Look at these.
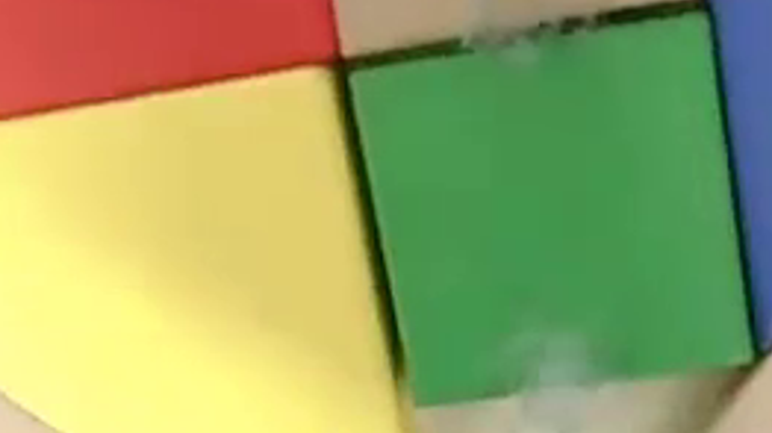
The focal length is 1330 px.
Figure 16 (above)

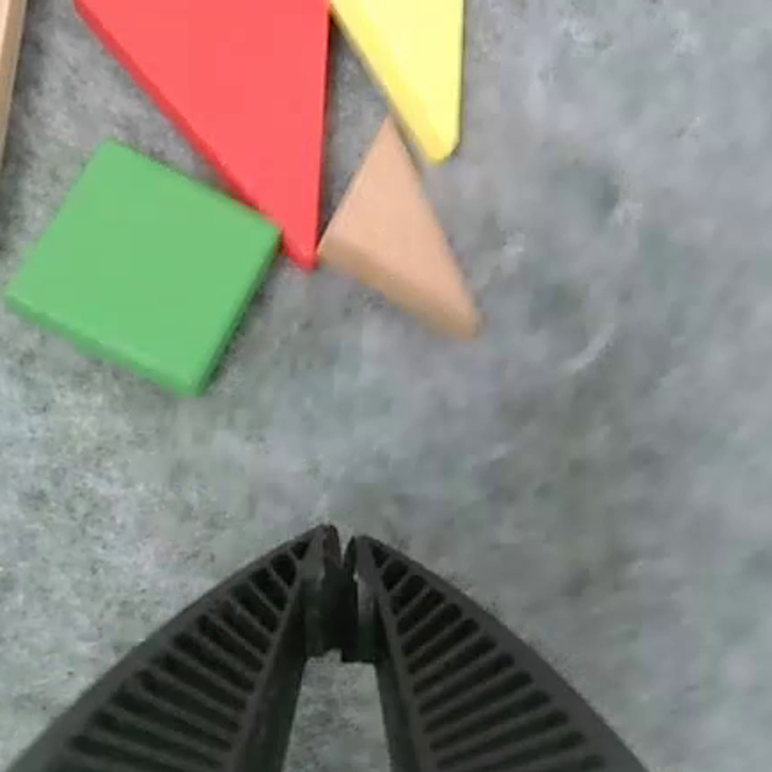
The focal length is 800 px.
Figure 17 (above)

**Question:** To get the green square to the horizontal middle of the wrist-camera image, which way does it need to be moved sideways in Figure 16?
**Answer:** left

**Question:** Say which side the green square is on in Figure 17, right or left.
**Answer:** left

